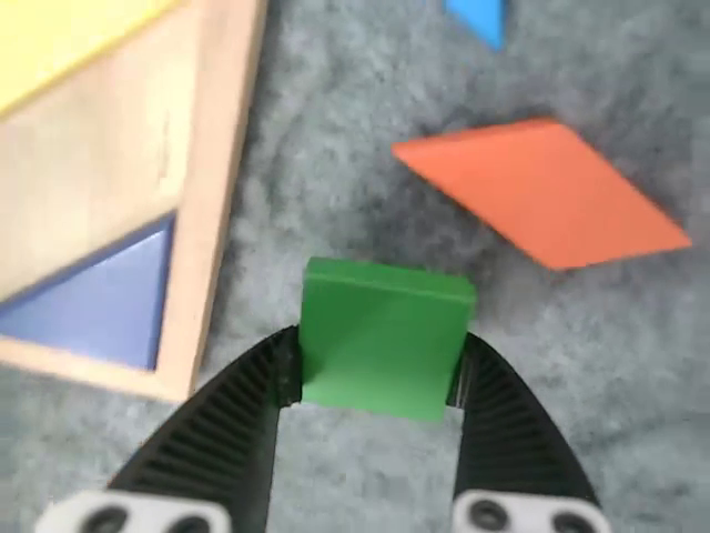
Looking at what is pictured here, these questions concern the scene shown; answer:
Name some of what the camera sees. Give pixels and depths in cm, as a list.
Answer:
- green square (383, 350): 11.7 cm

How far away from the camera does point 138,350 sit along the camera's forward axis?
13.7 centimetres

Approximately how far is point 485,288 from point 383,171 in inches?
1.71

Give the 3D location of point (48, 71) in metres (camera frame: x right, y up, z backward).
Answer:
(-0.064, 0.039, -0.101)

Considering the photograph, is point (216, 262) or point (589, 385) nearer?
point (216, 262)

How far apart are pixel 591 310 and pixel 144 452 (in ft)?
0.380

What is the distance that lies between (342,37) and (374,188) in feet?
0.112

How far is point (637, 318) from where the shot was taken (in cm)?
14.1

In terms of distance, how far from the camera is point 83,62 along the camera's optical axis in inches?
4.03

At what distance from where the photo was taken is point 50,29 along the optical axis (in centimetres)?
9.7

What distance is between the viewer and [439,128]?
115 millimetres

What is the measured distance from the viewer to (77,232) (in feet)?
0.415

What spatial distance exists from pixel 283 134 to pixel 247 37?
2.4 cm

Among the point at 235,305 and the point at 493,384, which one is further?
the point at 235,305

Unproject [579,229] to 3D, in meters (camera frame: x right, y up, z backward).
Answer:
(0.049, 0.009, -0.116)

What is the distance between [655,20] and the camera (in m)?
0.103

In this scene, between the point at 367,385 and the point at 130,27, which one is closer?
the point at 130,27

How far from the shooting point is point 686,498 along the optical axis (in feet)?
0.576
